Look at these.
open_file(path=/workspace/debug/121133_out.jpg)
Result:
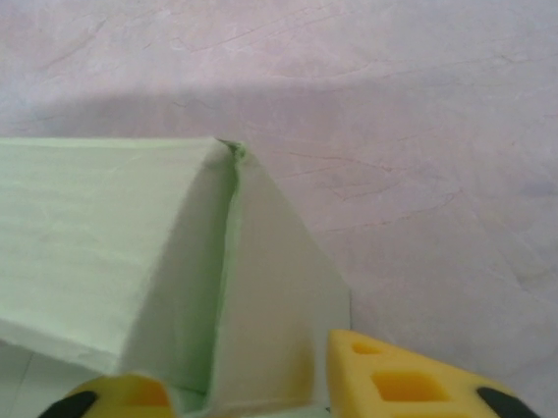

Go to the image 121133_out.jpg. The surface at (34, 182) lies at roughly 69 mm from the camera.
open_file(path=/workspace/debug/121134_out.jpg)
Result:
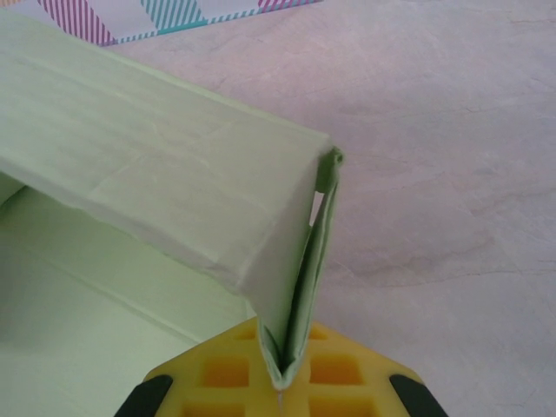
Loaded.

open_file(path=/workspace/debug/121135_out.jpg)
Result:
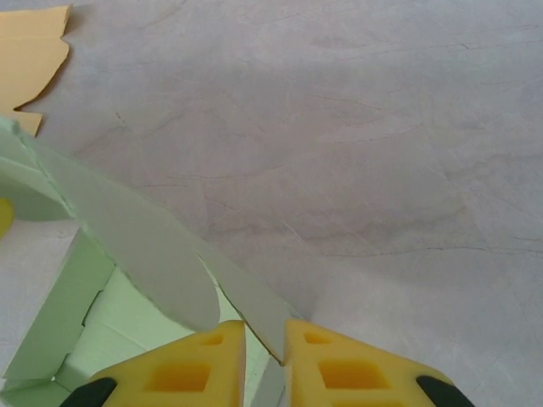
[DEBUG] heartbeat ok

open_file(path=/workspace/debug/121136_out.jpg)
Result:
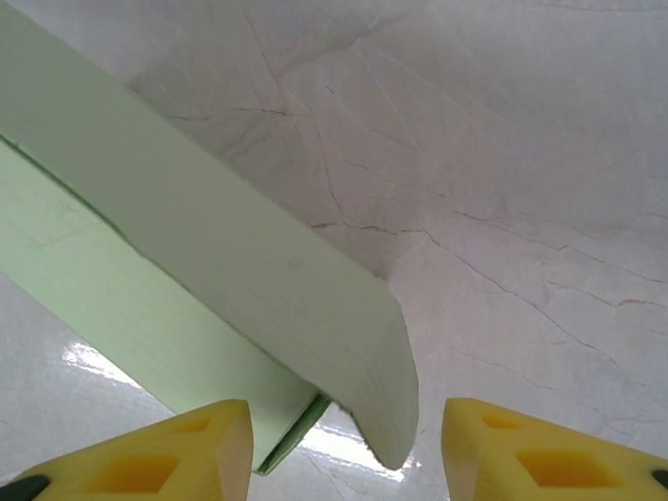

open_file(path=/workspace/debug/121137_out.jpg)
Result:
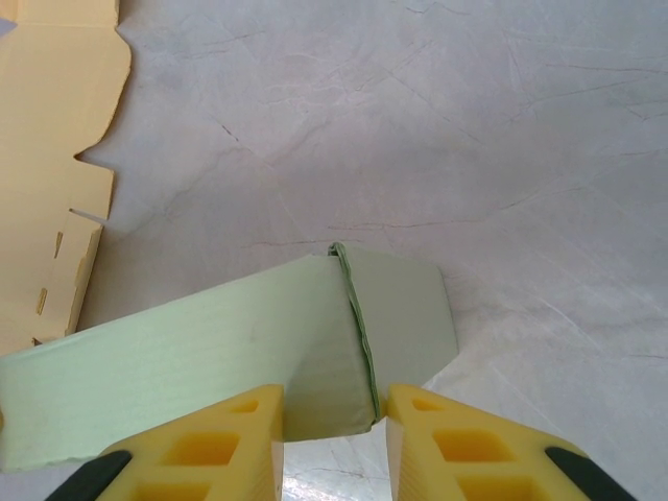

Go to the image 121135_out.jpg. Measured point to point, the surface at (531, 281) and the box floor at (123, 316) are 235 mm apart.
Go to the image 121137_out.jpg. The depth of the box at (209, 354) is 105 mm.
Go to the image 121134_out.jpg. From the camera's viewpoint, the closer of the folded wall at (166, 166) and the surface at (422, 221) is the folded wall at (166, 166).
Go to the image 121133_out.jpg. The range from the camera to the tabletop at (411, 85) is 171 mm.
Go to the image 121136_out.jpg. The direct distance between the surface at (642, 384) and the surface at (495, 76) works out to 150 mm.
